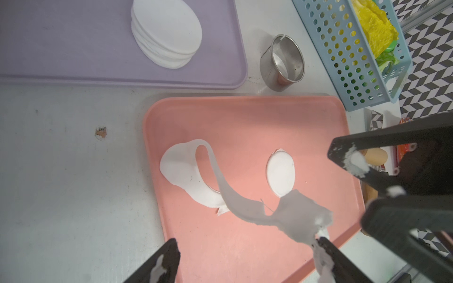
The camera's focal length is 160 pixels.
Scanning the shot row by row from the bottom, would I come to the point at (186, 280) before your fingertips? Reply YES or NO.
YES.
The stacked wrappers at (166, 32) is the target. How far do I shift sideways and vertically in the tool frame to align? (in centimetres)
Shift 7.5 cm left and 11.6 cm up.
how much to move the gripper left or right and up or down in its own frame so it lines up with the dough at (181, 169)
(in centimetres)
The alignment correction needed for the dough at (181, 169) in the gripper's own frame is 6.6 cm left and 2.2 cm down.
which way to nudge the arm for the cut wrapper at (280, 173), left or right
Right.
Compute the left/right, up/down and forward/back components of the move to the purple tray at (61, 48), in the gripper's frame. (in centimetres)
Go 17.1 cm left, 9.9 cm up and 11.8 cm forward.
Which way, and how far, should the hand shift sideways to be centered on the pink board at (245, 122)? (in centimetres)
My estimate is 1.5 cm right.
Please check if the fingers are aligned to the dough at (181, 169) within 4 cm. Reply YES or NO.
NO
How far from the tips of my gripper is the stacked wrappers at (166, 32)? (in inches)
My estimate: 7.9 in.
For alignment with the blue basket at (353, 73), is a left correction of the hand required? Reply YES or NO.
NO
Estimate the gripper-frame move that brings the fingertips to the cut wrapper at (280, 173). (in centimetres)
In the end effector's own frame, reaching the cut wrapper at (280, 173) takes a move of 7.5 cm right, 6.7 cm down and 15.7 cm forward.
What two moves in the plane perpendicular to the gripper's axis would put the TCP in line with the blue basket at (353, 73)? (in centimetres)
Aligning the claw with the blue basket at (353, 73) in the gripper frame takes 24.4 cm right and 7.0 cm up.
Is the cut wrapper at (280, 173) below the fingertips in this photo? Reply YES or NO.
NO.
